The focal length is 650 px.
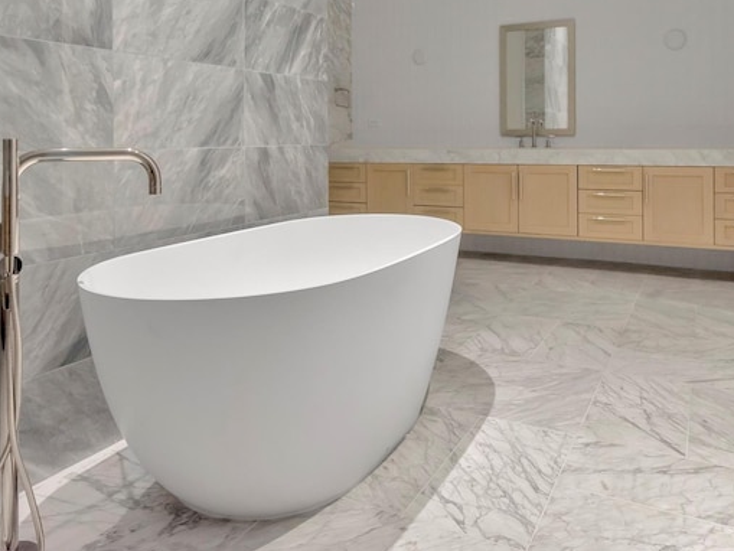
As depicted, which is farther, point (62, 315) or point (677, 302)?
point (677, 302)

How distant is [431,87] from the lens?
556 cm

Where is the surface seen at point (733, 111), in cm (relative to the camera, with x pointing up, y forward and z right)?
(115, 445, 257)

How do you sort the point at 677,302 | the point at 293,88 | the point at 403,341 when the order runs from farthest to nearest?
the point at 677,302
the point at 293,88
the point at 403,341

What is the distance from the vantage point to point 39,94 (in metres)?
1.80

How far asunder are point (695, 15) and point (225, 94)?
370 centimetres

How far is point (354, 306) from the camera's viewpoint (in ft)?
5.02

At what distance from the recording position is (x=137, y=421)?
1480 millimetres

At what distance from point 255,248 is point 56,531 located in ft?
3.77

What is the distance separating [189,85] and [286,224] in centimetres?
63

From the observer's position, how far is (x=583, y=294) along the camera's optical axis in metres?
3.98

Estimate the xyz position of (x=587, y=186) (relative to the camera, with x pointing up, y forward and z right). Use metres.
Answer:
(0.61, 4.42, 1.53)

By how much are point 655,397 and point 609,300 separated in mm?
1553

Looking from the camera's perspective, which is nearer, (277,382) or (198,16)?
(277,382)

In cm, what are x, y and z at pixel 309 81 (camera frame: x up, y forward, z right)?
(90, 297, -27)

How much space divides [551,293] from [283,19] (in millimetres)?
2314

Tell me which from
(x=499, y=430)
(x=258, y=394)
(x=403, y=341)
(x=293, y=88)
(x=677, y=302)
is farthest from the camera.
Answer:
(x=677, y=302)

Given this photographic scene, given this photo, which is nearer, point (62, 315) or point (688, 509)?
point (688, 509)

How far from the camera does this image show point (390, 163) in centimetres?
509

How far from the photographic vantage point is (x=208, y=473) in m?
1.51

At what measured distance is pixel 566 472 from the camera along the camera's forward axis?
1.83 m

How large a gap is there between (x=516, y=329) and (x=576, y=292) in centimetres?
100

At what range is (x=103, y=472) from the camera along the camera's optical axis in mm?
1895
